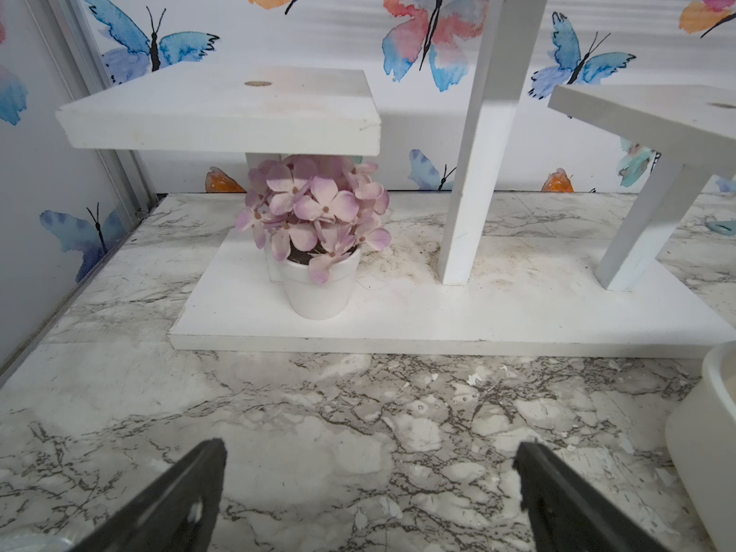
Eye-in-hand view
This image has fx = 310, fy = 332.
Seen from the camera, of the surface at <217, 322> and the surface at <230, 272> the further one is the surface at <230, 272>.
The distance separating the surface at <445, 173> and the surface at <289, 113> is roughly 0.403 meters.
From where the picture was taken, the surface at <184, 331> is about 0.240 meters away.
